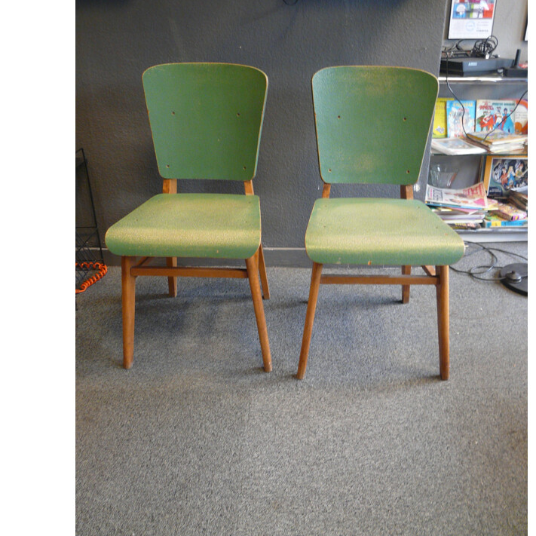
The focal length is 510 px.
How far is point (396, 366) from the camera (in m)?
1.335
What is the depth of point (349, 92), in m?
1.395
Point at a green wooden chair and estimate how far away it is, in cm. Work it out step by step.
Position in the image: (376, 154)
Edges: (367, 66), (444, 378)
Size in pixels = √((444 − 367)² + (378 − 66)²) = 321 px
Real size ≈ 86.2 cm
Depth = focal length × real size ÷ size in pixels = 510 × 86.2 ÷ 321 = 137.0 cm
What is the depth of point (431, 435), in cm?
115.6
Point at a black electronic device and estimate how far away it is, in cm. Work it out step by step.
Position in the image: (473, 65)
Edges: (439, 66), (513, 63)
Size in pixels = √((513 − 439)² + (66 − 63)²) = 74 px
Real size ≈ 25.0 cm
Depth = focal length × real size ÷ size in pixels = 510 × 25.0 ÷ 74 = 172.3 cm
